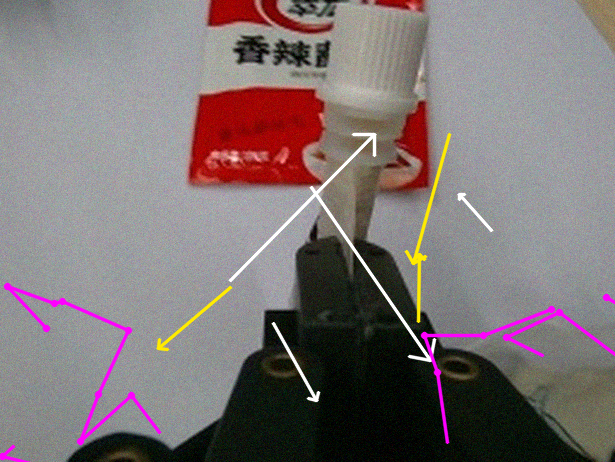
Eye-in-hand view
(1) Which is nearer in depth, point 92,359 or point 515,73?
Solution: point 92,359
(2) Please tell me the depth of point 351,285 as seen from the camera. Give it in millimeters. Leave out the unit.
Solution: 96
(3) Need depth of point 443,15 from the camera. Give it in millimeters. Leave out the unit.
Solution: 398
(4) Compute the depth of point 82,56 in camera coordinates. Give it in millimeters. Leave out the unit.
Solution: 373
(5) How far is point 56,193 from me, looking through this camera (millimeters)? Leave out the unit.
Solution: 337
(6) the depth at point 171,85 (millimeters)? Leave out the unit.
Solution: 368
